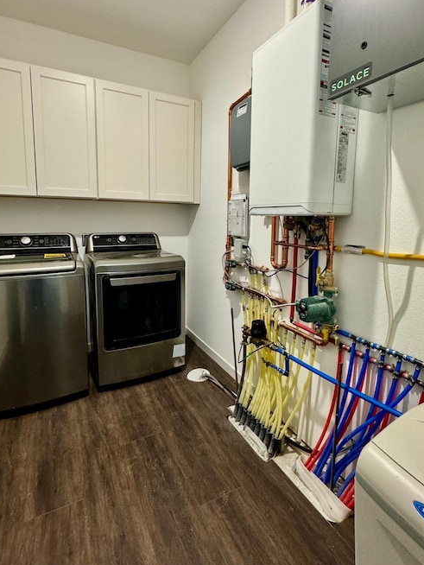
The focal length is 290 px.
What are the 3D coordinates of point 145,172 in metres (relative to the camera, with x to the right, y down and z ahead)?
(-0.57, -0.96, 2.41)

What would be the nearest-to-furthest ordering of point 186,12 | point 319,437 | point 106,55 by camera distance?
point 319,437 → point 186,12 → point 106,55

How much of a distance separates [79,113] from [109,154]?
0.35m

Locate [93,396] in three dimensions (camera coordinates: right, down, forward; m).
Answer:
(-0.86, 0.81, 2.20)

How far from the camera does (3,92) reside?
6.11ft

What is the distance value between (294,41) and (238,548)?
206cm

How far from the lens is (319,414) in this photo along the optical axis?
162cm

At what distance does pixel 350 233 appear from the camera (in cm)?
132

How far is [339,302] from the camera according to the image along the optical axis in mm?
1412

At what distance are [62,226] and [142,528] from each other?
2170mm

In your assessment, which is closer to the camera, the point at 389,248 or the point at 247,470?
the point at 389,248

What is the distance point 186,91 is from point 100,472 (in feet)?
10.2

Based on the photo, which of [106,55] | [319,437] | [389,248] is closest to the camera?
[389,248]

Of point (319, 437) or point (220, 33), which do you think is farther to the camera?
point (220, 33)

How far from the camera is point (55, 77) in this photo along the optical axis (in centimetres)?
197

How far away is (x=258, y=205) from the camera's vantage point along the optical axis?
1.45 m

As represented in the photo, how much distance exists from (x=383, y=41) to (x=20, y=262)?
2.20 metres

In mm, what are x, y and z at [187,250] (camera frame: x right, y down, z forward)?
(-257, -357, 3081)

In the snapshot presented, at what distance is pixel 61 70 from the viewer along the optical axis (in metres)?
2.13

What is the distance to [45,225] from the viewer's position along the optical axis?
243 cm

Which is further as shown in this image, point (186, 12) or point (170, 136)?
point (170, 136)

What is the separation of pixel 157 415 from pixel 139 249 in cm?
139

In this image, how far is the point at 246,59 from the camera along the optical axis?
186 centimetres
